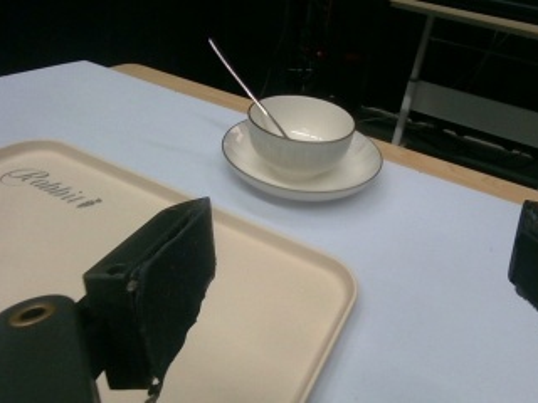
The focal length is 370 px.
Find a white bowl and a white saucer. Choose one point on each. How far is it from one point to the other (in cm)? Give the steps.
White bowl: pixel (316, 123), depth ≈ 42.5 cm
White saucer: pixel (321, 188), depth ≈ 38.6 cm
Gap across the image ≈ 7.8 cm
Depth gap = 42.5 − 38.6 = 3.9 cm
Distance = √(gap across the image² + depth gap²) = √(7.8² + 3.9²) = 8.7 cm
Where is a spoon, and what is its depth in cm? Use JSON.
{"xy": [269, 118], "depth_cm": 40.6}
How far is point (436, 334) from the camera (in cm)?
27.3
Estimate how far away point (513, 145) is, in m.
2.024
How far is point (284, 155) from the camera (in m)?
0.354
